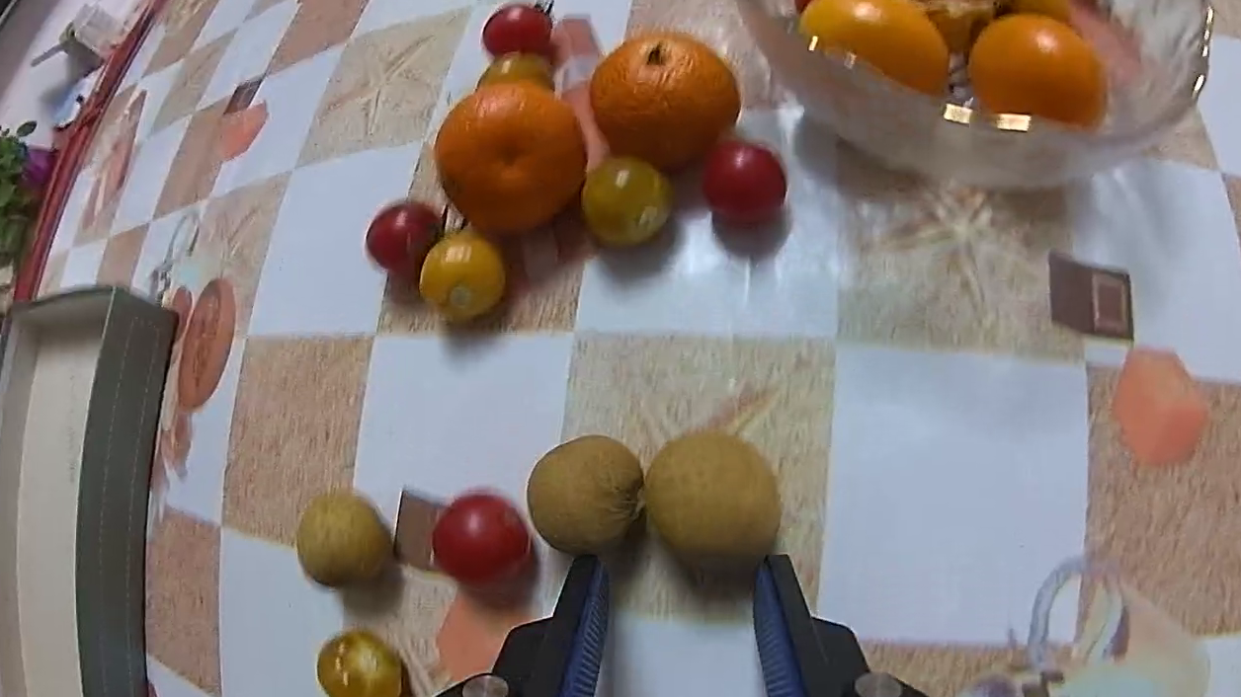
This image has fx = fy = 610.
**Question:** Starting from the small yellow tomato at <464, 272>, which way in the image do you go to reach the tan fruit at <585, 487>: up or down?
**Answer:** down

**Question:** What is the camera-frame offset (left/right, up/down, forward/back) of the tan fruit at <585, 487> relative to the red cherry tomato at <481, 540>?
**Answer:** right by 24 mm, up by 12 mm, back by 4 mm

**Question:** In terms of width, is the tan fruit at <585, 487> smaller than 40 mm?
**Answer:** yes

